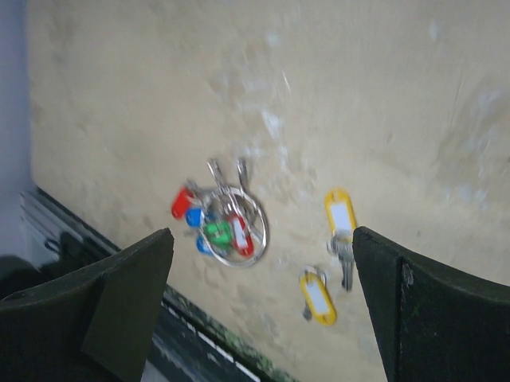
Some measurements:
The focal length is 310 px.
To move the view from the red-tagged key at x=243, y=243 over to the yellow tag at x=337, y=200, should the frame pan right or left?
Right.
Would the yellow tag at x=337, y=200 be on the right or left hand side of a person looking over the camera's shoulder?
Right.
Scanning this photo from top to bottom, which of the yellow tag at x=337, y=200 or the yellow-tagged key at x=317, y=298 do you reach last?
The yellow-tagged key.
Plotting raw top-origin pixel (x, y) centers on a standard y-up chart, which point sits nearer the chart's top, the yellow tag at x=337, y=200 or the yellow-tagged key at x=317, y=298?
The yellow-tagged key.
